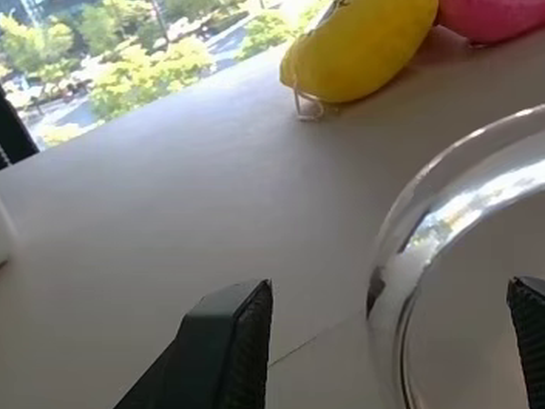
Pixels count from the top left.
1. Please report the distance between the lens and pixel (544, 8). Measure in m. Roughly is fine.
0.36 metres
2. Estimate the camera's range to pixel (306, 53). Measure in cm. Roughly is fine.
36 centimetres
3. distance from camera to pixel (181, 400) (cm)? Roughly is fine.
7 centimetres
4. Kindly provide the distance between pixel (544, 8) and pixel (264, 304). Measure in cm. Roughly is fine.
33 centimetres
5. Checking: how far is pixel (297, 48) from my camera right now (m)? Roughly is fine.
0.37 metres
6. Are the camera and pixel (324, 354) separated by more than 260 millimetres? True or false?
false
